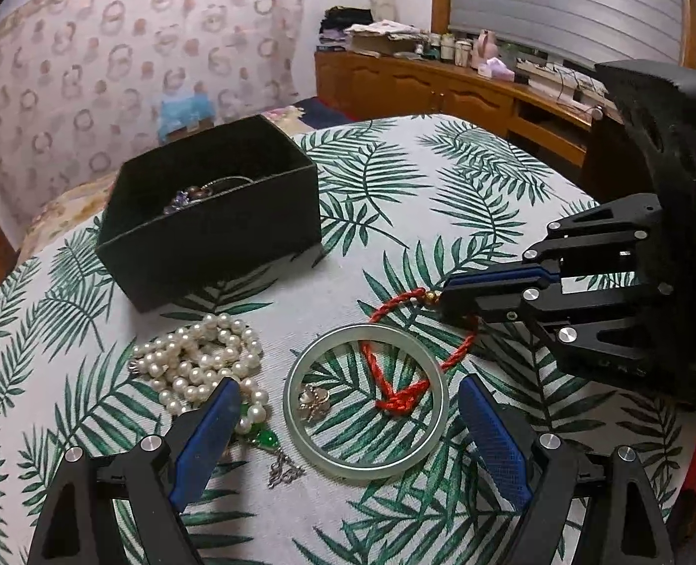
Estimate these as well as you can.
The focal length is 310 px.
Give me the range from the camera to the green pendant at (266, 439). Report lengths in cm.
11.2 centimetres

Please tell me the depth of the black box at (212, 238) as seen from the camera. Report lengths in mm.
150 millimetres

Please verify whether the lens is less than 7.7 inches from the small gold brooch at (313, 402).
Yep

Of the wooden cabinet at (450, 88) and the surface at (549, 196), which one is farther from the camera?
The wooden cabinet at (450, 88)

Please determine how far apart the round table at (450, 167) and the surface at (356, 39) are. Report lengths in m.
1.763 metres

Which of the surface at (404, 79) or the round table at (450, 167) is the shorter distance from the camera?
The round table at (450, 167)

